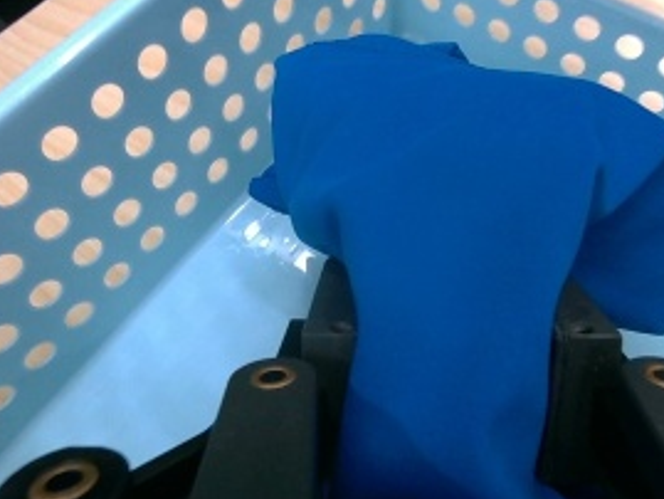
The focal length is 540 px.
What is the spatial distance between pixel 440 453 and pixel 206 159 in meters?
0.133

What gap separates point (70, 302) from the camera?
15.9cm

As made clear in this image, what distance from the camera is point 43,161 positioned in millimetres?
130

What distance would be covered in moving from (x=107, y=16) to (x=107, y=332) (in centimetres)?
9.6

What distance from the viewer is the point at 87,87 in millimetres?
129

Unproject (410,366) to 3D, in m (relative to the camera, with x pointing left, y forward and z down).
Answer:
(-0.010, 0.067, 0.015)

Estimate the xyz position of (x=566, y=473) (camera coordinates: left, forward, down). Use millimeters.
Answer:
(-32, 69, 30)

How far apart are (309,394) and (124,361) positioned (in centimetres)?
13.1

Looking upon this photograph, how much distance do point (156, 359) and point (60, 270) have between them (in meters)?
0.043

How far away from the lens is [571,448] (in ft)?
0.225

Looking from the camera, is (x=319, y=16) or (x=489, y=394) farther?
(x=319, y=16)

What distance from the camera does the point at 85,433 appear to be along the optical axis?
169 millimetres

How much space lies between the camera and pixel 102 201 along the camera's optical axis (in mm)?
150

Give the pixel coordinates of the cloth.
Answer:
(482,206)

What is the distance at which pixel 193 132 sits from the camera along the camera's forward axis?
16.3cm

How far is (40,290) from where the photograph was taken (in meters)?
0.149

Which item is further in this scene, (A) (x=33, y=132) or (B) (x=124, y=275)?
(B) (x=124, y=275)

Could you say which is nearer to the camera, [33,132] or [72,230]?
[33,132]
